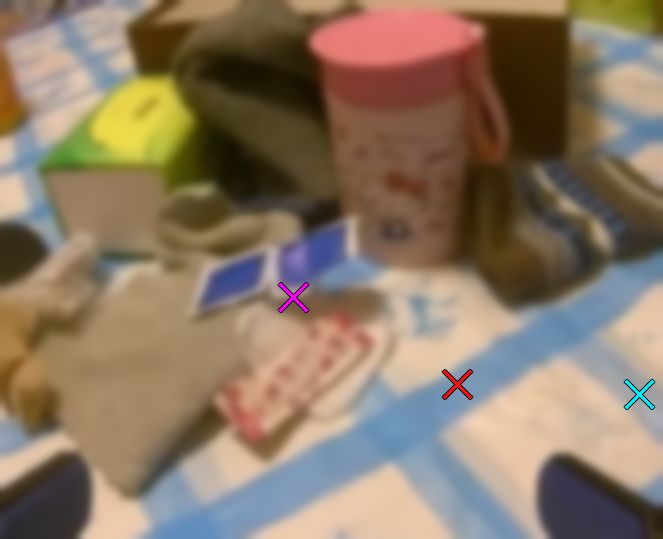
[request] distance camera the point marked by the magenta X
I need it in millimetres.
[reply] 374 mm
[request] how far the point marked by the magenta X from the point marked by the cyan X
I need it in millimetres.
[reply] 190 mm
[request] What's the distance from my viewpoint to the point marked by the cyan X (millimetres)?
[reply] 319 mm
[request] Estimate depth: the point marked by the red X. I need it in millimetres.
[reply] 345 mm
